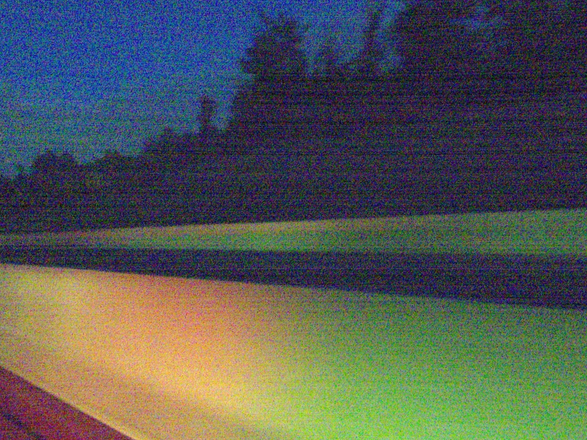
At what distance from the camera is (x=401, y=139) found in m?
41.1

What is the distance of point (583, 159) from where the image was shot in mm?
25627

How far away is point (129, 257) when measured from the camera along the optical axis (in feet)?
26.0

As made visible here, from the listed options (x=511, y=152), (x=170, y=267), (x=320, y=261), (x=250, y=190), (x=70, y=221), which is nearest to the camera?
(x=320, y=261)

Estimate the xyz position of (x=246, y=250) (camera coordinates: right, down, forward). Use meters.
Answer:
(-0.56, 0.35, 5.97)

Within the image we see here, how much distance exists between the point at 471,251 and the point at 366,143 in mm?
41382

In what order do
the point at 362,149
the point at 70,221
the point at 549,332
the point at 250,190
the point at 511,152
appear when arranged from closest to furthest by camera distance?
the point at 549,332, the point at 511,152, the point at 362,149, the point at 250,190, the point at 70,221

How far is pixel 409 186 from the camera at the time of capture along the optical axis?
32818mm

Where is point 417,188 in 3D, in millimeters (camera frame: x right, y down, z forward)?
(8278, -2030, 31868)

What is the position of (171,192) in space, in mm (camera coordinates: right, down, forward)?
(-14940, -3294, 62288)

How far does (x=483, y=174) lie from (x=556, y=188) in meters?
5.43

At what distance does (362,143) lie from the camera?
43.5 metres

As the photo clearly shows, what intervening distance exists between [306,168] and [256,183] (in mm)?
6123

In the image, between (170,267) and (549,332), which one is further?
(170,267)

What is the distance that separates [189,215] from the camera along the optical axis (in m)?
49.6

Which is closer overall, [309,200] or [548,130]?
[548,130]

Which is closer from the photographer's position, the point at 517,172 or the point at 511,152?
the point at 517,172

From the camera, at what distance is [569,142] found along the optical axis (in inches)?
1098

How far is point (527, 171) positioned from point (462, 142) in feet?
26.3

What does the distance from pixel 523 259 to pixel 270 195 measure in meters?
40.6

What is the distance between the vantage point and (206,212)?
4834 centimetres

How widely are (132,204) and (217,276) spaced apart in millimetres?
63547

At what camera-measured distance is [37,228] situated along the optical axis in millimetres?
82066
